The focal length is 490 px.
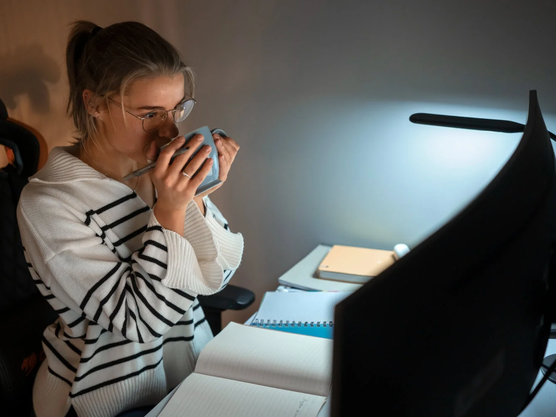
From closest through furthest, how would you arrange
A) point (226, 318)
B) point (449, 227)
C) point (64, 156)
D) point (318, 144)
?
1. point (449, 227)
2. point (64, 156)
3. point (318, 144)
4. point (226, 318)

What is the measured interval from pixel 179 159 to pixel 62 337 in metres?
0.45

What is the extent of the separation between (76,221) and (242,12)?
35.7 inches

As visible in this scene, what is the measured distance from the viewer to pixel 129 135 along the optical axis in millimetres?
940

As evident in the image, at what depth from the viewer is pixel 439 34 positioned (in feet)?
4.23

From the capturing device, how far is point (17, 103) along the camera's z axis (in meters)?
2.01

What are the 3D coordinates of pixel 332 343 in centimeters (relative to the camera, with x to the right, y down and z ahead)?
(4, 10, 35)

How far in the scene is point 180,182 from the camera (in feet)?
2.98

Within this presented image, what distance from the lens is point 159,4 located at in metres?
1.63

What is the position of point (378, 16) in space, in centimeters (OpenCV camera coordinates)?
(27, -53, 134)

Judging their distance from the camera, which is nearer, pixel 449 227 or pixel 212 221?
pixel 449 227

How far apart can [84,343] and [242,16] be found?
3.46 feet

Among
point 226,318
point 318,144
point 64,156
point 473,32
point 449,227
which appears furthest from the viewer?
point 226,318

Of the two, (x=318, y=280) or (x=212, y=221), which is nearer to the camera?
(x=212, y=221)

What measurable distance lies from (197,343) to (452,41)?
100 centimetres

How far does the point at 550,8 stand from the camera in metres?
1.17

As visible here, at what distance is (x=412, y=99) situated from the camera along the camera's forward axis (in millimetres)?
1362

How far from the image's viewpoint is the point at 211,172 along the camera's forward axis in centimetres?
99

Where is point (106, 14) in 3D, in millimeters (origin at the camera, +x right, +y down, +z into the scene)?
(-612, -692, 1737)

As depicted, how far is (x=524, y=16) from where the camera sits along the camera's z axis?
1.20 m

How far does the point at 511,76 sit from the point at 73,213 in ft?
3.56

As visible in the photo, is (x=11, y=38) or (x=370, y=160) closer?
(x=370, y=160)

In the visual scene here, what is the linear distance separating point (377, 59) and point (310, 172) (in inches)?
15.7
